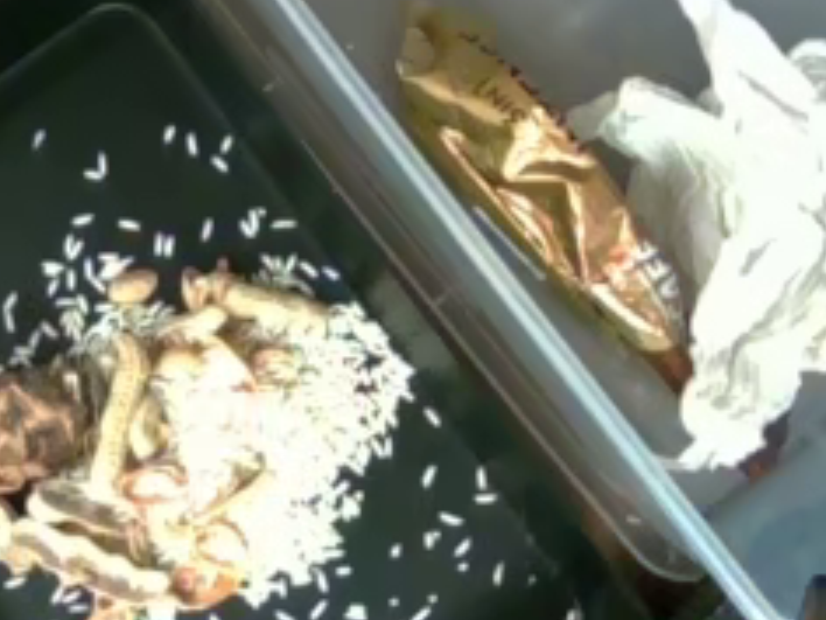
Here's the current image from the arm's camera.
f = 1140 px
### Rotate this picture by 180°. Which side is the white tissue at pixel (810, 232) on relative to the foil wrapper, right or left?
A. left B. right
A.

### If a robot that mixes up left and right were told to grab the one on the left in this view, which of the foil wrapper or the white tissue would it grab?
A. the foil wrapper B. the white tissue
B.

